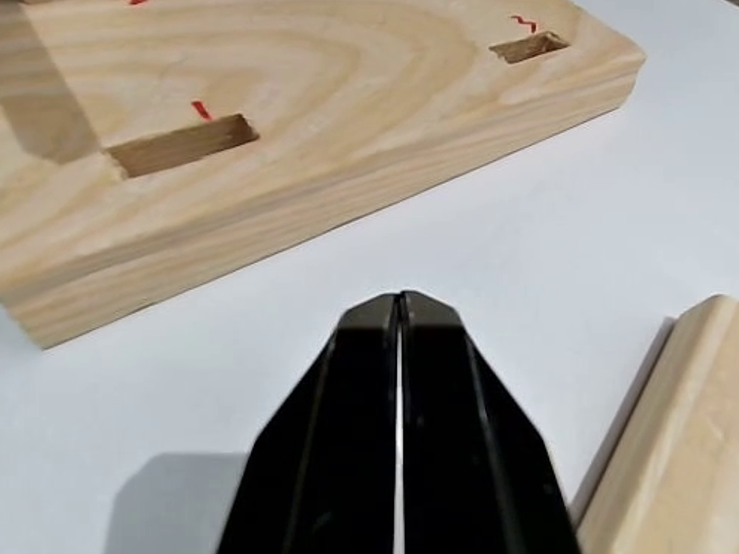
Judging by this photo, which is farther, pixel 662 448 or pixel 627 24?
pixel 627 24

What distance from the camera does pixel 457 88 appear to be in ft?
0.506

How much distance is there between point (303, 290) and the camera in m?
0.133

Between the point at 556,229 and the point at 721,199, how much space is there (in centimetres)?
7.9

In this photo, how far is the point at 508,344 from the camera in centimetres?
12.9

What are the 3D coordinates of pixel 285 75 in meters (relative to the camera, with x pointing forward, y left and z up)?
(0.147, 0.027, 0.065)

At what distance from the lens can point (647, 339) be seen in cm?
13.5

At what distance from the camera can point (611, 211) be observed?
164mm

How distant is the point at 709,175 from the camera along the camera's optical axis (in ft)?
0.597

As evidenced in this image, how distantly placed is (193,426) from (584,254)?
5.11 inches

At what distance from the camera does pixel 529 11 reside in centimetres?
19.5

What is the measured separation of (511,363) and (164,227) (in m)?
0.097

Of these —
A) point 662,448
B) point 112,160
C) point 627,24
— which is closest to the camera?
point 662,448

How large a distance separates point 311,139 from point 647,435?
11.6cm

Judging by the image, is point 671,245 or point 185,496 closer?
point 185,496

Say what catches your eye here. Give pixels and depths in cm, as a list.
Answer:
- seat board (327, 70): 15.1 cm

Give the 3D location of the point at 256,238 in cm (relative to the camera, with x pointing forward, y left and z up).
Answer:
(13.0, 3.2, 1.1)

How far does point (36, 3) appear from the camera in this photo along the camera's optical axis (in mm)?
154
